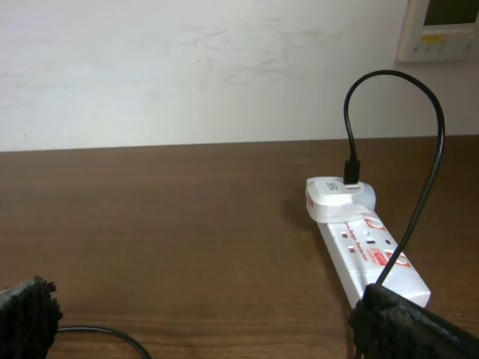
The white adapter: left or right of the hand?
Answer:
Right
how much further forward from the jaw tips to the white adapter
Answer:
About 9.1 inches
